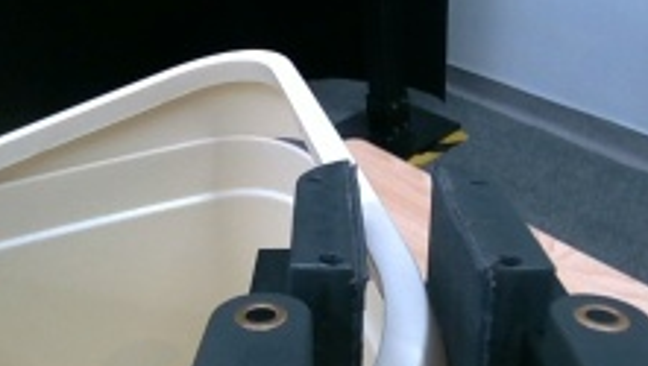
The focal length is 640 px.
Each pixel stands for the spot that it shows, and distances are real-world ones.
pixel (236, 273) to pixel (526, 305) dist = 18cm.
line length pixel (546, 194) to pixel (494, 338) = 160cm.
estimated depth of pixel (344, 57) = 188cm.
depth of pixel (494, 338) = 8cm.
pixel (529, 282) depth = 8cm.
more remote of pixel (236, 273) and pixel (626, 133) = Pixel (626, 133).
